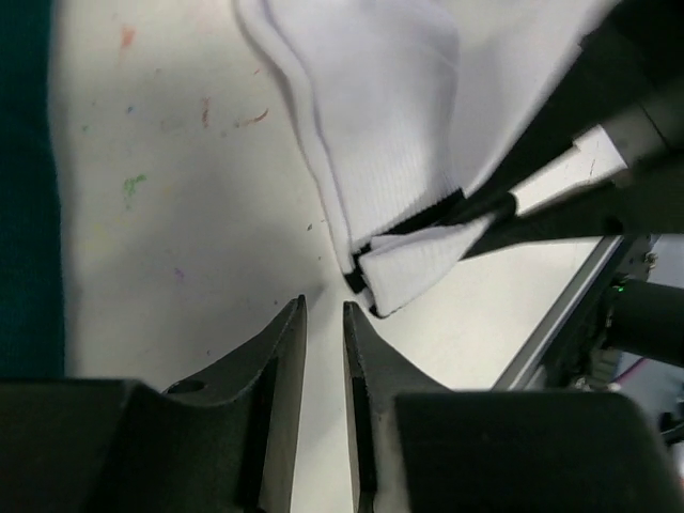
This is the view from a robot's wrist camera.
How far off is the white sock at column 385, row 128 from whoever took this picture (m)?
0.173m
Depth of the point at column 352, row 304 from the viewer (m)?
0.137m
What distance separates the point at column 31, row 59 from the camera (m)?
0.095m
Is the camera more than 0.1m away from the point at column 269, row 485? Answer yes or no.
no
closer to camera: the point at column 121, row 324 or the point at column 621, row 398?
the point at column 621, row 398
